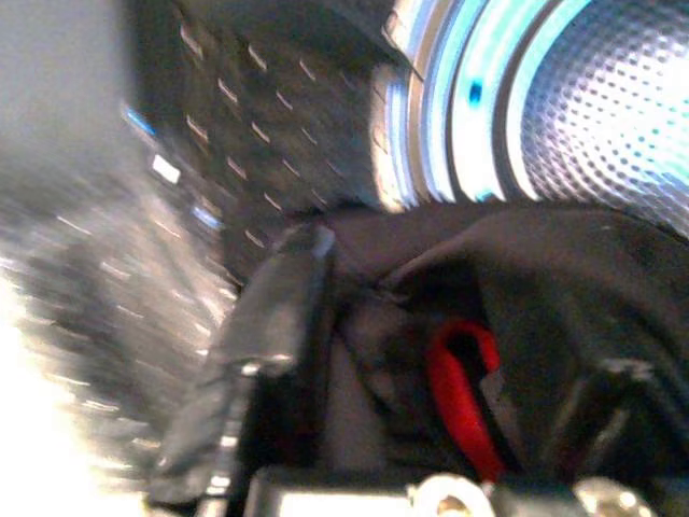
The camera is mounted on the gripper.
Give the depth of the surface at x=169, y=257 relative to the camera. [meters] Approximately 0.182 meters.
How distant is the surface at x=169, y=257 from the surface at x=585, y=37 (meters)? Approximately 0.504 meters.
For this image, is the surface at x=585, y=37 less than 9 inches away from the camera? No.
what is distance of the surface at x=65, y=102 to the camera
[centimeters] Approximately 17.6 centimeters.
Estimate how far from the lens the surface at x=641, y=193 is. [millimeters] Approximately 479 millimeters.
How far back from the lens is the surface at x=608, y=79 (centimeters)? Approximately 47.1 centimeters.
